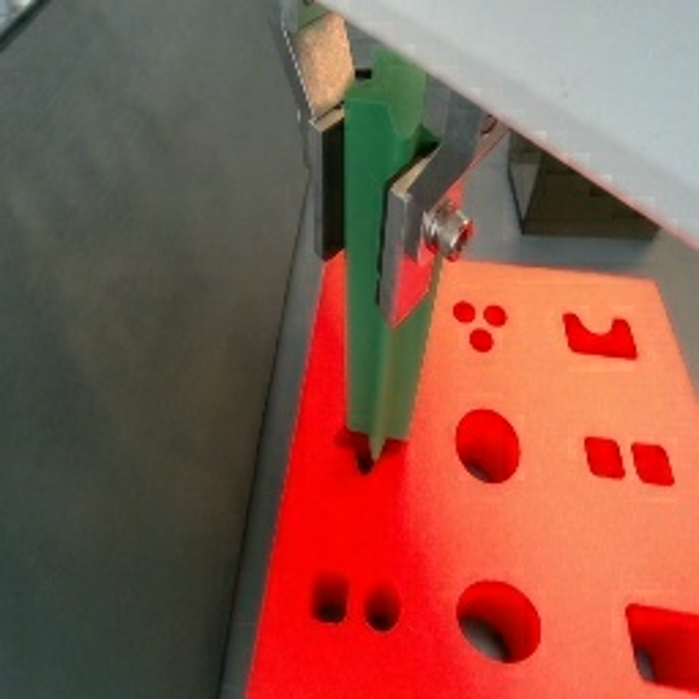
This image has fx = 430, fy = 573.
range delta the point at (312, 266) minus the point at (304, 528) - 16.4 cm
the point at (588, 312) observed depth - 28.0 cm
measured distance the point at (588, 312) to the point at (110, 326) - 29.5 cm
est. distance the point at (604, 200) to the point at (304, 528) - 33.3 cm
